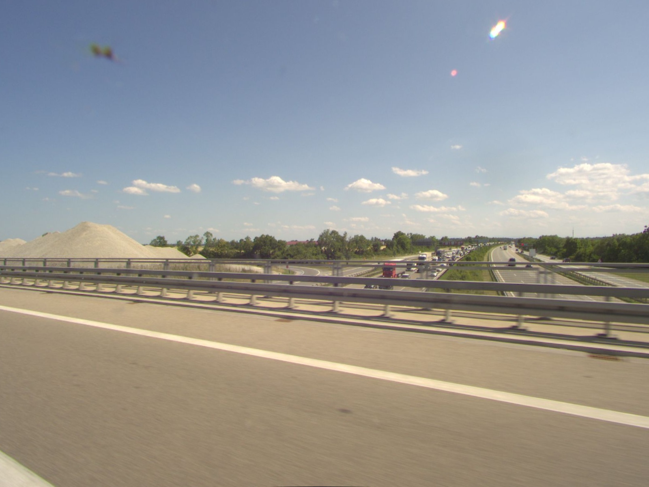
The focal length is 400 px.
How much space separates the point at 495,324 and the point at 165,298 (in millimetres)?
9554

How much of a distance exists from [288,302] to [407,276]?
342cm

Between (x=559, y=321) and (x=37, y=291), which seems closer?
(x=559, y=321)

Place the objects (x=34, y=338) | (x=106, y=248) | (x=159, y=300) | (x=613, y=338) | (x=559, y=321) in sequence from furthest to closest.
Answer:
(x=106, y=248)
(x=159, y=300)
(x=559, y=321)
(x=34, y=338)
(x=613, y=338)

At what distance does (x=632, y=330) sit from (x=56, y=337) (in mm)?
10393

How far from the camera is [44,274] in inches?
679

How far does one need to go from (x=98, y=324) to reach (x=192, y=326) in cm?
216

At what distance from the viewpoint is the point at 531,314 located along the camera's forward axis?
7034mm

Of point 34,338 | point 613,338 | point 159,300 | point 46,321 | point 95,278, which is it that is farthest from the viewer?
point 95,278

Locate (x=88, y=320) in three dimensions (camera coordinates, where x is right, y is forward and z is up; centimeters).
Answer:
(-532, 885, -168)

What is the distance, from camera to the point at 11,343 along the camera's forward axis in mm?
6640

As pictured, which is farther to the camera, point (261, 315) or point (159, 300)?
point (159, 300)

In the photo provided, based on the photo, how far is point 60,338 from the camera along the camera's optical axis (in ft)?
23.2

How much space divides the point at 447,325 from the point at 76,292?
13.5 meters

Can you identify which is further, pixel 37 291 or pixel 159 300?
pixel 37 291

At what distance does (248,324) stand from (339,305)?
277 centimetres

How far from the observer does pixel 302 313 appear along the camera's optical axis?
31.2 feet

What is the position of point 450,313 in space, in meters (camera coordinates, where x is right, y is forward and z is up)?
(2.63, 8.39, -1.42)

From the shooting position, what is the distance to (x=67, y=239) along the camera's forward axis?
76.1m

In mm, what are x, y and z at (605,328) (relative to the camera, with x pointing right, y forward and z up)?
(5024, 7171, -1473)

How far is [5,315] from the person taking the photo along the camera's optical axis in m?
9.66

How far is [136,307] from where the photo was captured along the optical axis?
1111cm

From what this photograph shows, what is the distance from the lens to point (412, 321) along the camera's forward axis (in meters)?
8.34
